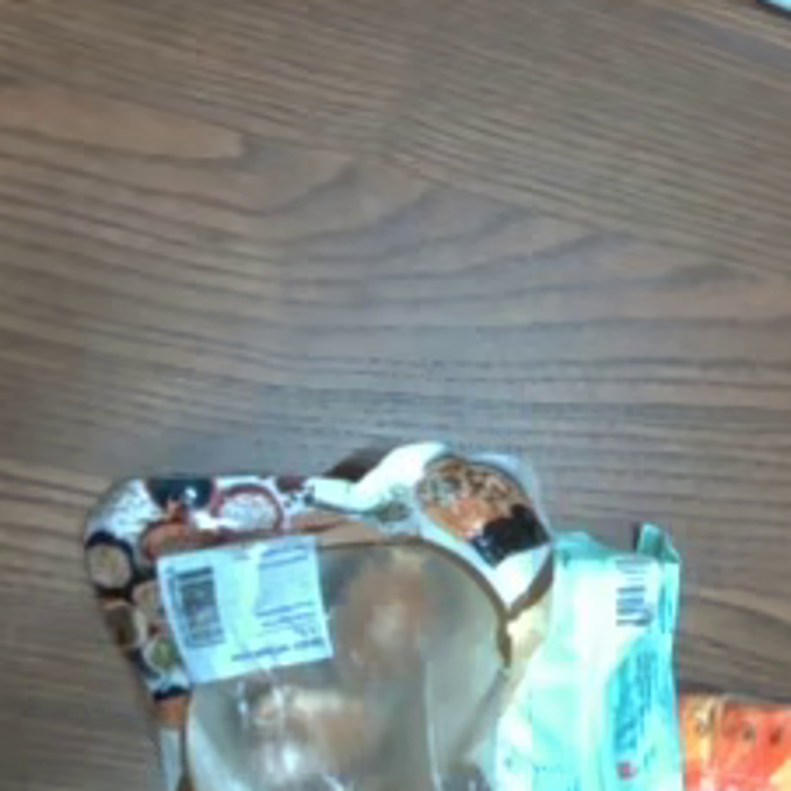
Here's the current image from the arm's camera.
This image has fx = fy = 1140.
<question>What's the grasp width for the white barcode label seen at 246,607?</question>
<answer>0.048 m.</answer>
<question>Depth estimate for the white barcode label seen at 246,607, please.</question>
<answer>0.337 m.</answer>
